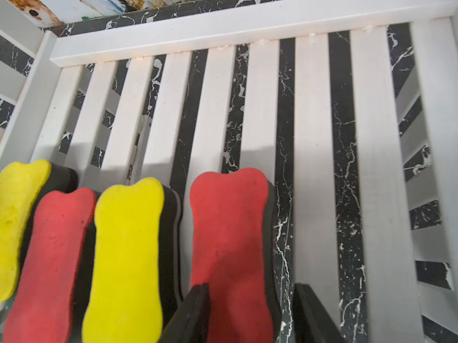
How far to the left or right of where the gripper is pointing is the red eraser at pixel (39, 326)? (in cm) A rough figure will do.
left: 10

